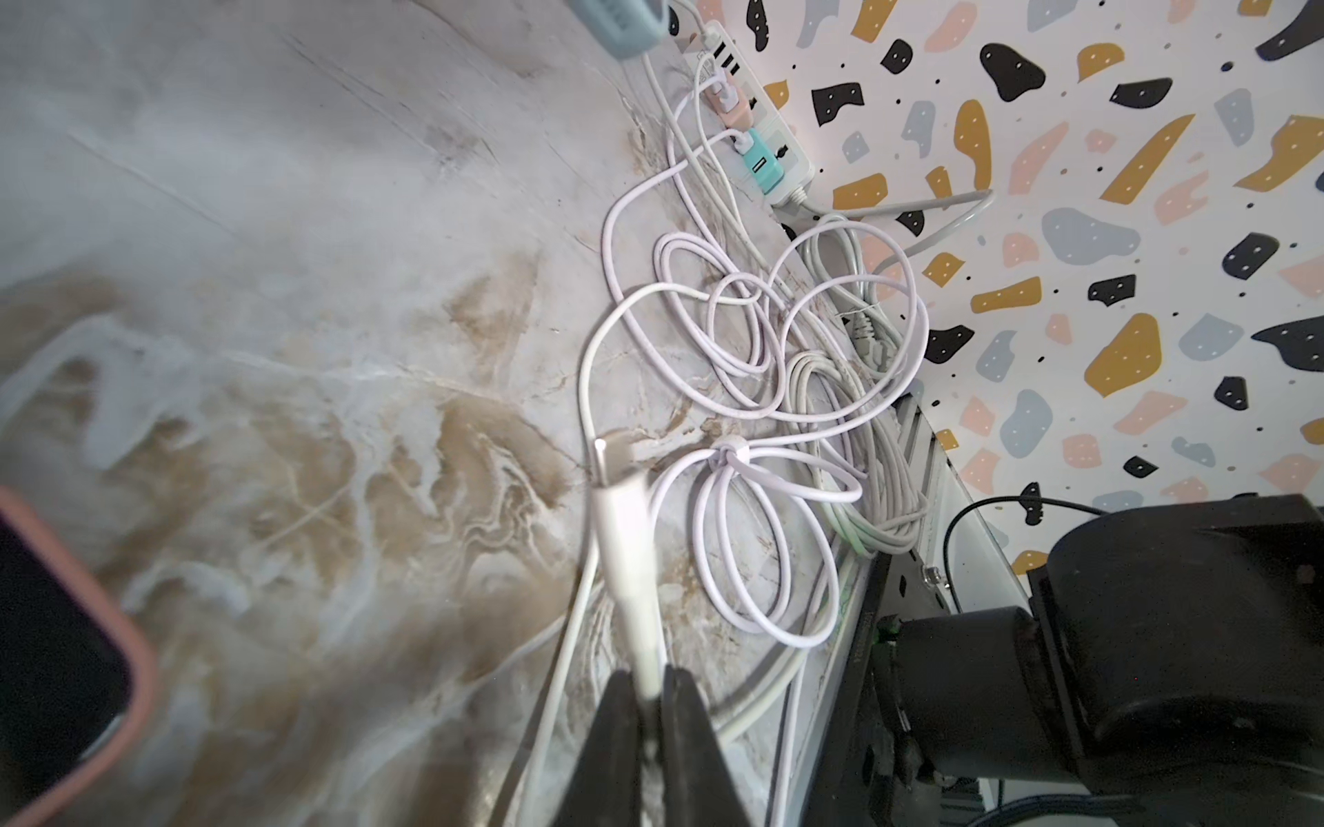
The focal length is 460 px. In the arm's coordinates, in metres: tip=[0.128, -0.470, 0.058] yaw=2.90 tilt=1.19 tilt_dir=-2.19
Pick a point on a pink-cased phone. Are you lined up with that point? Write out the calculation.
Pink-cased phone: at (117, 630)
Going straight down, the gripper lands at: (547, 705)
Error right in the image ≈ -0.083 m
Error up in the image ≈ 0.006 m
Image right, in the arm's axes = (cos(yaw), sin(yaw)) = (cos(2.90), sin(2.90)) = (-0.971, 0.239)
Image up, in the arm's axes = (-sin(yaw), cos(yaw)) = (-0.239, -0.971)
Move = error right × image right + error up × image up = -0.083 × (-0.971, 0.239) + 0.006 × (-0.239, -0.971) = (0.079, -0.026) m
Target = tip + move = (0.128, -0.470) + (0.079, -0.026) = (0.207, -0.496) m
Distance to move = √(0.079² + (-0.026)²) = 0.083 m
Lined up (within 0.02 m)? 0.083 ≥ 0.02, so no
